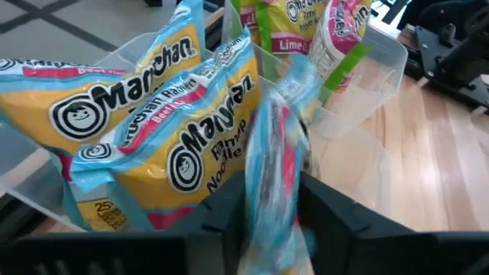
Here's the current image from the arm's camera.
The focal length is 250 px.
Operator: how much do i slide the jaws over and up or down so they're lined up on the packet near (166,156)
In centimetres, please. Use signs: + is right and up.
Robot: -4.5, +1.2
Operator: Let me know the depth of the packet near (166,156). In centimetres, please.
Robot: 10.8
